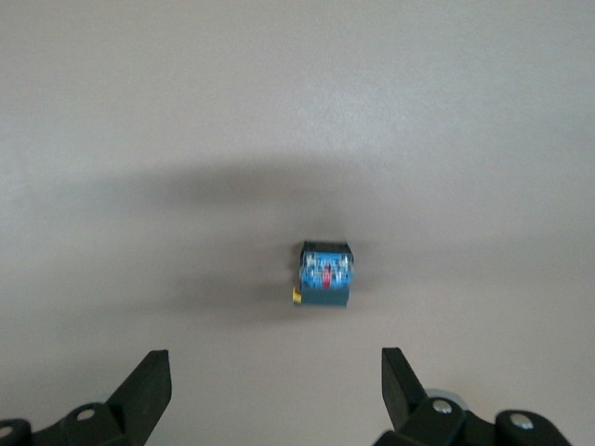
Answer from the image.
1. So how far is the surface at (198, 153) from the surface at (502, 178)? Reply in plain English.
The Euclidean distance from the surface at (198, 153) to the surface at (502, 178) measures 21.5 cm.
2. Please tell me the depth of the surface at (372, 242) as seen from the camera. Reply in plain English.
Along the camera's viewing axis, the surface at (372, 242) is 26.3 cm out.
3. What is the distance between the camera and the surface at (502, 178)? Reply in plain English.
The range from the camera to the surface at (502, 178) is 25.2 cm.
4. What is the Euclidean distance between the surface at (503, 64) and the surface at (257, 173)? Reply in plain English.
A string stretched from the surface at (503, 64) to the surface at (257, 173) would measure 18.1 cm.
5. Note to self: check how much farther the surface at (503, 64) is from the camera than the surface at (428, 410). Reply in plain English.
The camera's distance to the surface at (503, 64) is greater than its distance to the surface at (428, 410) by 13.5 cm.
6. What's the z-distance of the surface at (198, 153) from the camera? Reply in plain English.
Looking through the camera, the surface at (198, 153) is about 25.3 cm away.
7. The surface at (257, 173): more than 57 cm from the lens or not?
No.
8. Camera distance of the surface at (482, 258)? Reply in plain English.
The scene depth at the surface at (482, 258) is 26.4 cm.
